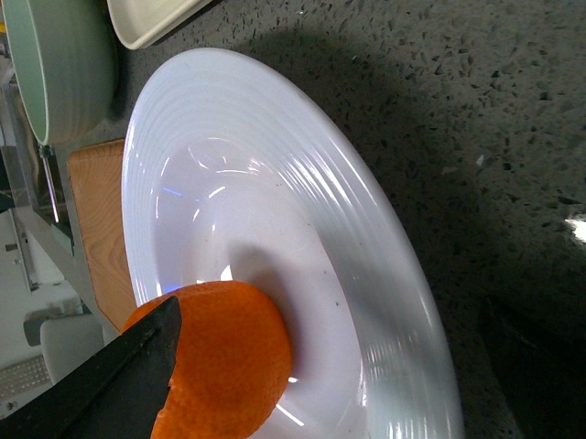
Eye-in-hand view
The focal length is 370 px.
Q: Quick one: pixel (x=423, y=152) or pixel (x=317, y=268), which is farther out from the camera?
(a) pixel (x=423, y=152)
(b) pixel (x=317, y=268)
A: b
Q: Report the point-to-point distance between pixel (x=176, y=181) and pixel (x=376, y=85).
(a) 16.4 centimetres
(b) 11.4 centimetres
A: b
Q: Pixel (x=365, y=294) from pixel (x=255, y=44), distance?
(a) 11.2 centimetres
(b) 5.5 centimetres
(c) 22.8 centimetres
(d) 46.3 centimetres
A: a
